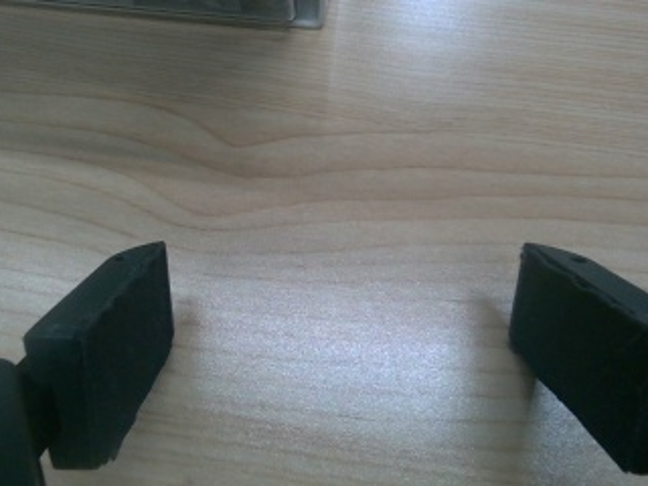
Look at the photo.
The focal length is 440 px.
What's the depth of point (262,88) in this frame? In cm, please.
14.1
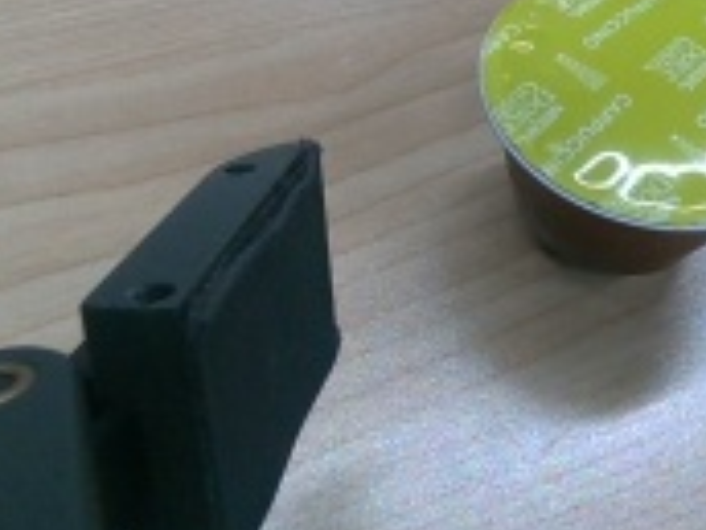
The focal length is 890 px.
What's the depth of point (88,437) in this frame? In cm, please.
7.2
